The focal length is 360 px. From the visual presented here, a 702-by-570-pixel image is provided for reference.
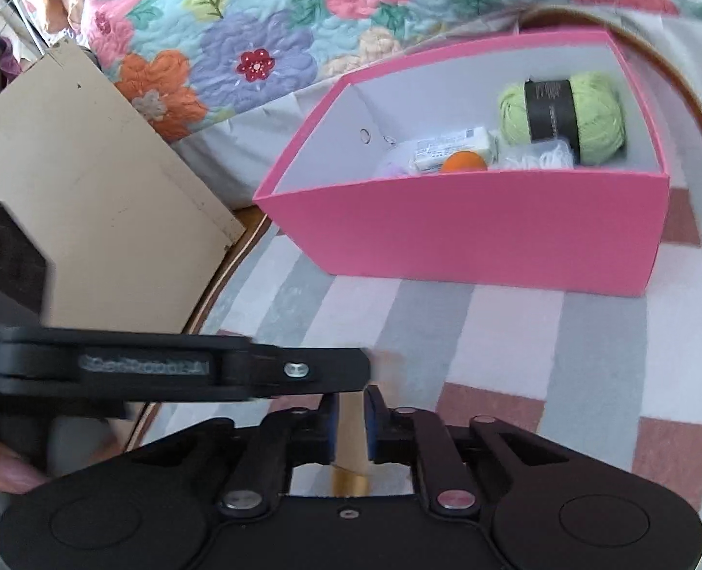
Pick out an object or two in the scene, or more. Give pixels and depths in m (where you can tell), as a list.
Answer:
- flowered quilt (256, 40): 0.360 m
- cardboard sheet (86, 196): 0.314 m
- small beige bottle (351, 443)
- orange ball (465, 162): 0.291 m
- pink box (489, 235): 0.205 m
- green yarn ball (591, 116): 0.216 m

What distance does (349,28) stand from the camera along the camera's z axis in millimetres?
351

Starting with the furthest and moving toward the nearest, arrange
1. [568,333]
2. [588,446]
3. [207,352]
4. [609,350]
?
1. [568,333]
2. [609,350]
3. [588,446]
4. [207,352]

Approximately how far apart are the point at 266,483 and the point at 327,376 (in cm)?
6.6

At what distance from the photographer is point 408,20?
1.029 ft

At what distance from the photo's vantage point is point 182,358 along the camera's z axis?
0.285ft

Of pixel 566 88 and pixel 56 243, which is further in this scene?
pixel 56 243

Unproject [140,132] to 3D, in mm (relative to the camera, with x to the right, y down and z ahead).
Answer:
(-253, -191, 358)

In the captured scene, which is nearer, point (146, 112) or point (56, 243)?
point (56, 243)

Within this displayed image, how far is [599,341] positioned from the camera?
0.615ft

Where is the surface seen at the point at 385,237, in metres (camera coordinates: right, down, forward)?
(0.024, -0.033, 0.252)

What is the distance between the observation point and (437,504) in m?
0.053

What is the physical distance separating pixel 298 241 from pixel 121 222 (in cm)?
22.6

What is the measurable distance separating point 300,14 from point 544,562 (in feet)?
1.607

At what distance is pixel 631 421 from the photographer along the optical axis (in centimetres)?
14.9

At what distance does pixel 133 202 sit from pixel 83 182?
0.070 metres

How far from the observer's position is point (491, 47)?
10.27 inches

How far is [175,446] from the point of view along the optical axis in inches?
2.90
